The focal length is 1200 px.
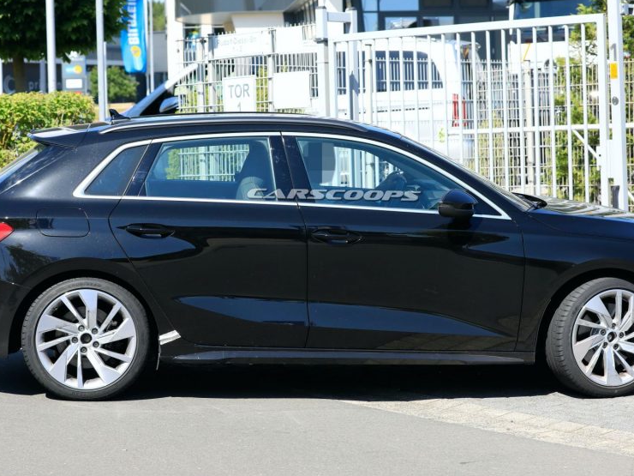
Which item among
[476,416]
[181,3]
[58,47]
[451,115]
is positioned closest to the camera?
[476,416]

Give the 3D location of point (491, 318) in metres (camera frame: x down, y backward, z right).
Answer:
(0.45, -6.66, 0.97)

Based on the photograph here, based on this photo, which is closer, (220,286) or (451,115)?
(220,286)

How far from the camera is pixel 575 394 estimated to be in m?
6.87

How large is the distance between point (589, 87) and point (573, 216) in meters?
5.16

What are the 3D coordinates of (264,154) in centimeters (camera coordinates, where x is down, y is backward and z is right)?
(-47, -675, -30)

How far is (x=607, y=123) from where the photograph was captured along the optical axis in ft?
32.6

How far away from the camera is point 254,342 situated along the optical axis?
261 inches

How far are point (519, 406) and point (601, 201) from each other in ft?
14.0

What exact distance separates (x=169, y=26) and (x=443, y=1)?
30.9m

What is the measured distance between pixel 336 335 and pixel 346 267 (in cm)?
38

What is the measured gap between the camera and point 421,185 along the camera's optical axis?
6755 mm

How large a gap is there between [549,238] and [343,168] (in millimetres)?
1220

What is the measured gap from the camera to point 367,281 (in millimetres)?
6604

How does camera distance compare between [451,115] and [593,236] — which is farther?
[451,115]

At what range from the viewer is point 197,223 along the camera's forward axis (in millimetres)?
6578

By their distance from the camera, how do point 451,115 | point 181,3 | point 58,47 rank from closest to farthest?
point 451,115 → point 58,47 → point 181,3

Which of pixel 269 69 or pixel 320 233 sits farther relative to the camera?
pixel 269 69

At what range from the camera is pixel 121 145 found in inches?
266

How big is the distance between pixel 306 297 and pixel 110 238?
112cm

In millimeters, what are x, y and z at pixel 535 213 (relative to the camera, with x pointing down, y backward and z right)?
(-136, -6787, 1242)

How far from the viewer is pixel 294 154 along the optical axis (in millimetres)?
6766

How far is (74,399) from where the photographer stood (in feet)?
22.0
